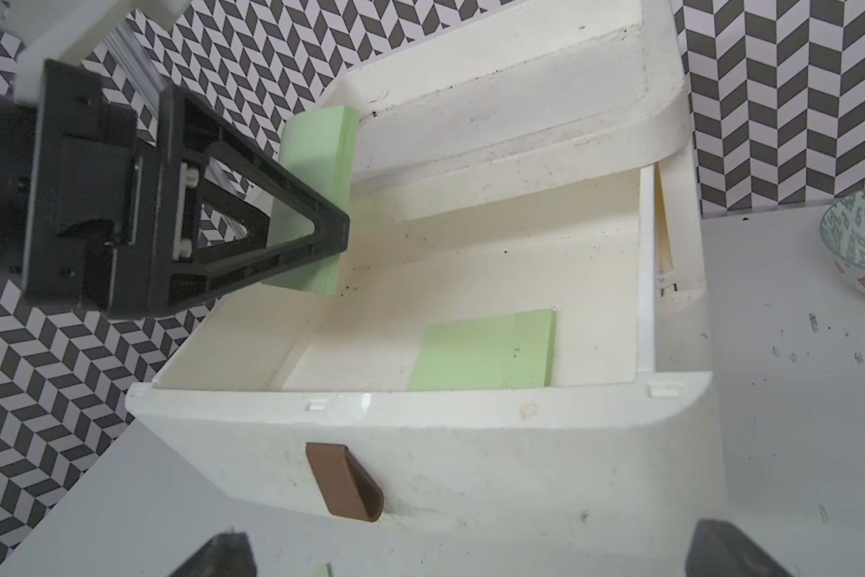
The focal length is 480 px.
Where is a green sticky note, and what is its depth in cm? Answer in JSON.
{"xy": [492, 352], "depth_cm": 25.4}
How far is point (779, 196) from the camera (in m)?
0.530
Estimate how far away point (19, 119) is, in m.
0.152
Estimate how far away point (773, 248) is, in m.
0.460
